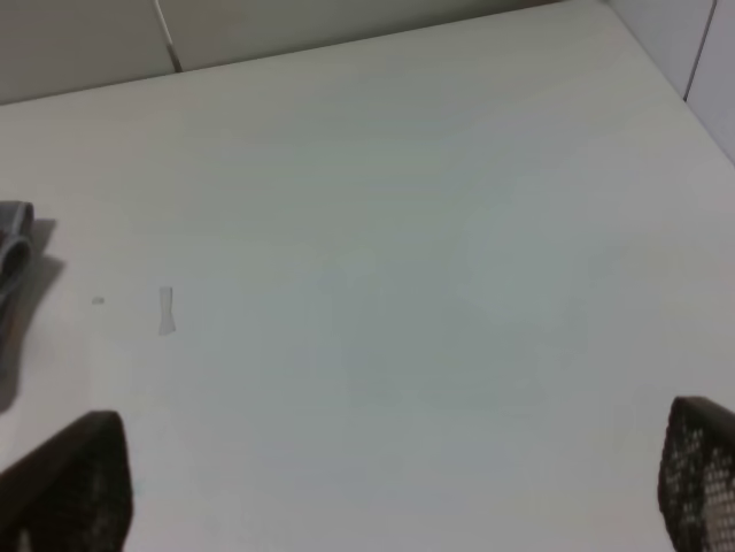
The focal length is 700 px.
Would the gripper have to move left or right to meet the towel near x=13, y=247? left
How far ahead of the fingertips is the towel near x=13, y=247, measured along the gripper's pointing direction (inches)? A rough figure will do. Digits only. 14
